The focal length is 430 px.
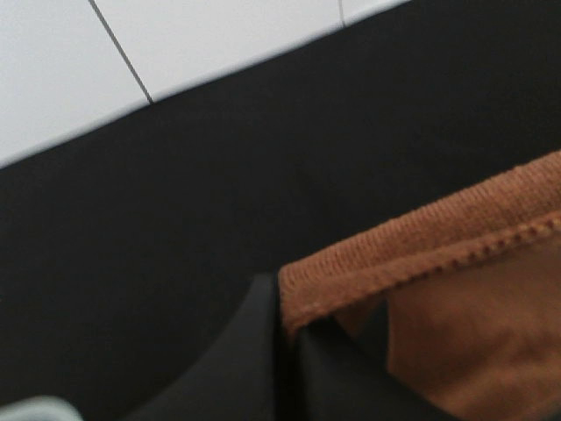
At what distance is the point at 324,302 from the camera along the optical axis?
0.090 meters

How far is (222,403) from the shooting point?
2.44 inches

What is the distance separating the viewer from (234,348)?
80mm

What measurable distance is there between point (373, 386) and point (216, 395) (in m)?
0.024

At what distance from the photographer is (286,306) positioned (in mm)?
98

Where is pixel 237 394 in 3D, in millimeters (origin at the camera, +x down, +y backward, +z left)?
(30, -65, 6)

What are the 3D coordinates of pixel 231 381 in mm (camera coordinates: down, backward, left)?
(30, -69, 7)

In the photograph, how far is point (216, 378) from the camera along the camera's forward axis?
0.229ft

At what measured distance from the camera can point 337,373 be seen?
72mm

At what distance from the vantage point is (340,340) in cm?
8.3

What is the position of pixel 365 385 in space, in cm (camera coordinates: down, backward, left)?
(3.0, -6.8, -1.4)

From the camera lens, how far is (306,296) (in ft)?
0.324

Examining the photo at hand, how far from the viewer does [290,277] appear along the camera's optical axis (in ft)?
0.353
